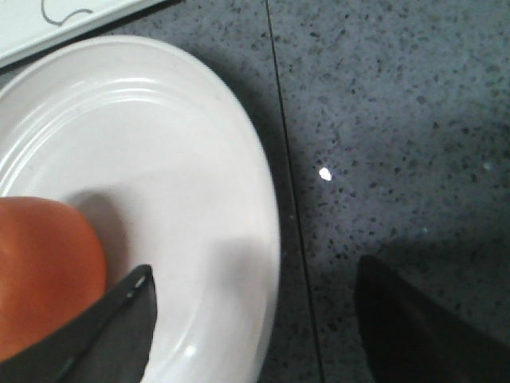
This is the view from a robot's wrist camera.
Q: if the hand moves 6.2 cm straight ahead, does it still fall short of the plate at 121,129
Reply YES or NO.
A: YES
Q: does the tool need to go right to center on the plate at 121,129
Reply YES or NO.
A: NO
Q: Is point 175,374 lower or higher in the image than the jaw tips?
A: Lower
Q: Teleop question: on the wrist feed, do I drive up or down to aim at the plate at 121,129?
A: Up
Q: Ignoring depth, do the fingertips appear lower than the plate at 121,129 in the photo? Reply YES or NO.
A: YES
